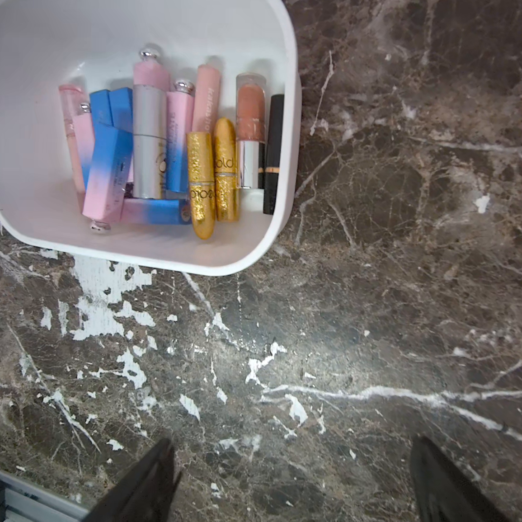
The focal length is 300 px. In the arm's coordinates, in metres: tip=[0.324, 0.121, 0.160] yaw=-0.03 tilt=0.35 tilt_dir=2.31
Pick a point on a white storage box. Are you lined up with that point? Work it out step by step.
White storage box: pixel (60, 31)
Spot straight below the gripper: (341, 278)
Error right in the image ≈ -0.210 m
Error up in the image ≈ 0.170 m
Image right, in the arm's axes = (cos(yaw), sin(yaw)) = (cos(-0.03), sin(-0.03)) = (1.000, -0.030)
Image up, in the arm's axes = (-sin(yaw), cos(yaw)) = (0.030, 1.000)
Move = error right · image right + error up · image up = -0.210 · (1.000, -0.030) + 0.170 · (0.030, 1.000) = (-0.205, 0.176) m
New position = tip + move = (0.324, 0.121) + (-0.205, 0.176) = (0.119, 0.297) m
Distance to move = √((-0.205)² + 0.176²) = 0.270 m
Lined up (within 0.02 m)? 0.270 ≥ 0.02, so no
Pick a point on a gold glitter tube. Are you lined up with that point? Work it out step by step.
Gold glitter tube: pixel (199, 144)
Spot straight below the gripper: (341, 278)
Error right in the image ≈ -0.105 m
Error up in the image ≈ 0.094 m
Image right, in the arm's axes = (cos(yaw), sin(yaw)) = (cos(-0.03), sin(-0.03)) = (1.000, -0.030)
Image up, in the arm's axes = (-sin(yaw), cos(yaw)) = (0.030, 1.000)
Move = error right · image right + error up · image up = -0.105 · (1.000, -0.030) + 0.094 · (0.030, 1.000) = (-0.102, 0.097) m
New position = tip + move = (0.324, 0.121) + (-0.102, 0.097) = (0.222, 0.218) m
Distance to move = √((-0.102)² + 0.097²) = 0.141 m
Lined up (within 0.02 m)? 0.141 ≥ 0.02, so no
